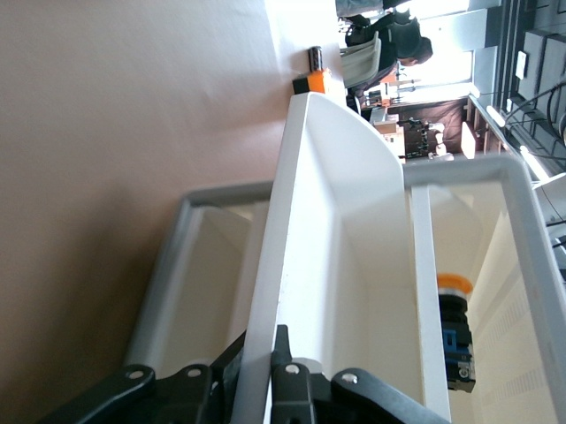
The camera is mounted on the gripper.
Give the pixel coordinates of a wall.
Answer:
(x=336, y=221)
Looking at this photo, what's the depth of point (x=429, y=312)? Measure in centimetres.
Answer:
About 22.0 cm
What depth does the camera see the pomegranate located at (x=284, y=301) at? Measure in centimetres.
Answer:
There isn't a pomegranate in this view.
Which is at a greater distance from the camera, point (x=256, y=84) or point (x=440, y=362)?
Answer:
Point (x=256, y=84)
